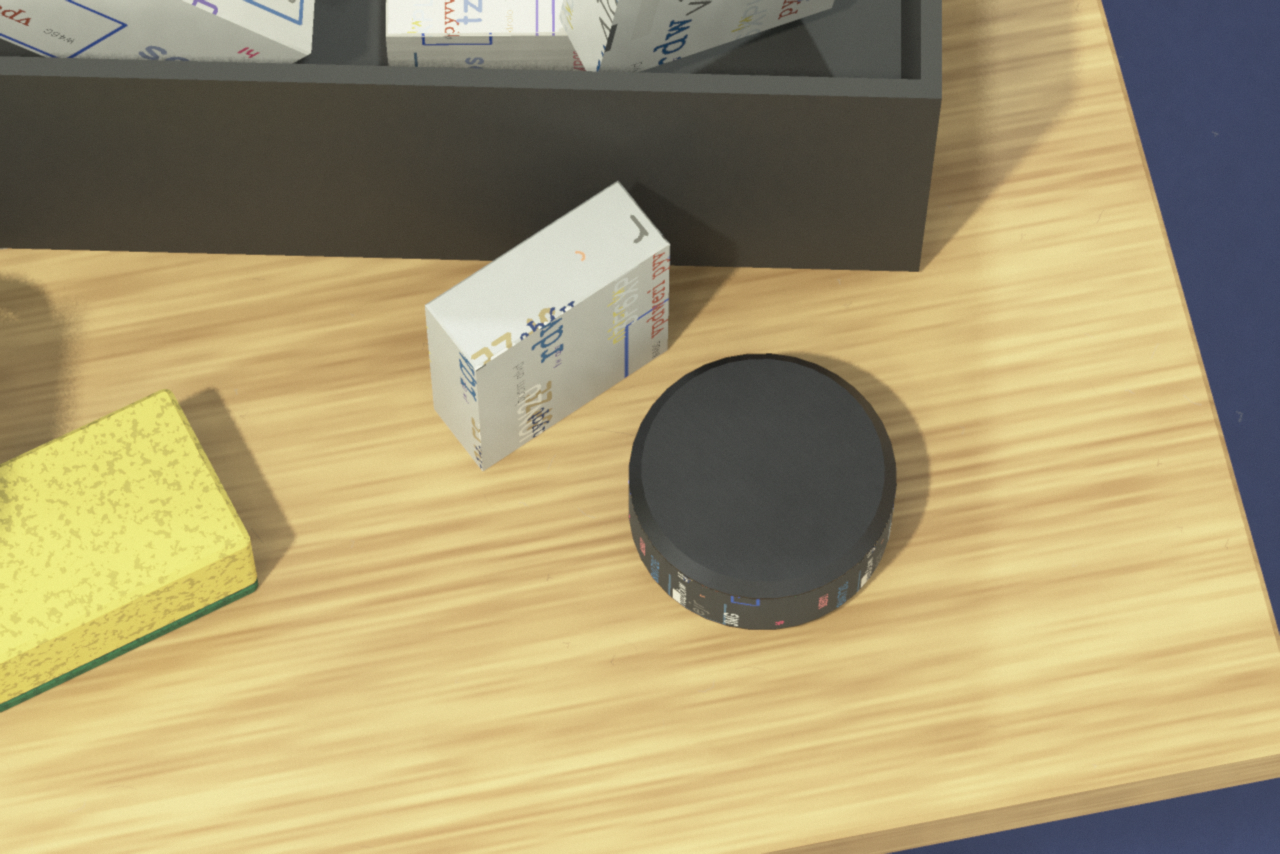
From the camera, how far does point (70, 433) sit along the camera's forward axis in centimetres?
146.3

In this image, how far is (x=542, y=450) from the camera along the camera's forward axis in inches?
59.24

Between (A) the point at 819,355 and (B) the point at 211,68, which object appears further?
(A) the point at 819,355

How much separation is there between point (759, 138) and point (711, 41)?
3.59 inches

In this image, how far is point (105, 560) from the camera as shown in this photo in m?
1.445

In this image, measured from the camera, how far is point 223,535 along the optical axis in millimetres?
1448

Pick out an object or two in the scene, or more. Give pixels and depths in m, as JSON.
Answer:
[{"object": "can", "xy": [761, 491], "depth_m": 1.461}]

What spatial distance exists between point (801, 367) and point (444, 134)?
13.7cm

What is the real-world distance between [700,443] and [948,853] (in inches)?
31.02

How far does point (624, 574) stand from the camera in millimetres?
1487

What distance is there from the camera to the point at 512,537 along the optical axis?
1492mm

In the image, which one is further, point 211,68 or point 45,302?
point 45,302

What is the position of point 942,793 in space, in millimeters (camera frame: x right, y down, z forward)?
(95, 115, 1457)

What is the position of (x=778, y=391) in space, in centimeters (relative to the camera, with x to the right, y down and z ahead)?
(4.4, -1.1, 147.5)

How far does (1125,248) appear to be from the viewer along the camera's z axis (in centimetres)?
153.6

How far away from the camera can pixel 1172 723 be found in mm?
1467

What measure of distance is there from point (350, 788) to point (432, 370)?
13.6 centimetres
